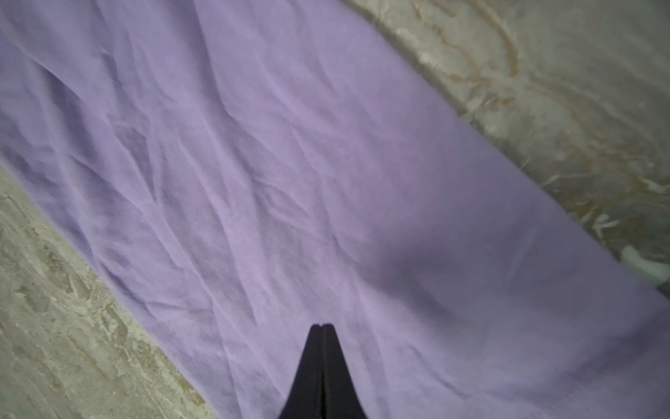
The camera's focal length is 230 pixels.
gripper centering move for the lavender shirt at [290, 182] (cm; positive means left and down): (2, -4)
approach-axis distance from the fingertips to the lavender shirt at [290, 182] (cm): 6
